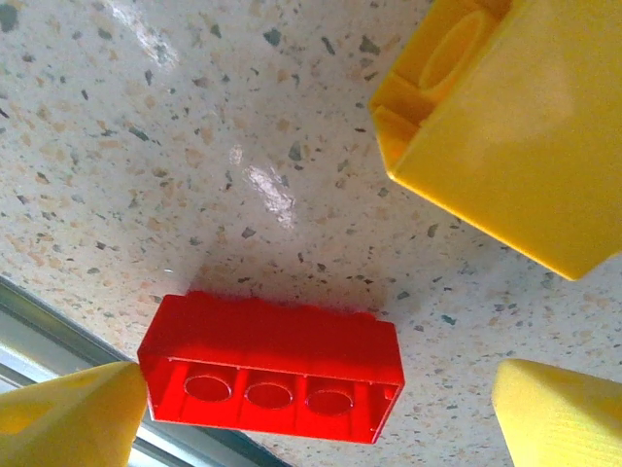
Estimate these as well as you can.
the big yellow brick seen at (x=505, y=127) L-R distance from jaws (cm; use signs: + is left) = -2.3
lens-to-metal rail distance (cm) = 12.4
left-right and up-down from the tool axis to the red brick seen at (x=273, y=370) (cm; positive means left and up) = [1.0, 0.6]
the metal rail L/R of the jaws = left
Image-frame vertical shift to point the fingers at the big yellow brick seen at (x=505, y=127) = up
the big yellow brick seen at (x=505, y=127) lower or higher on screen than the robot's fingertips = higher
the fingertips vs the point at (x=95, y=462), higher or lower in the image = higher
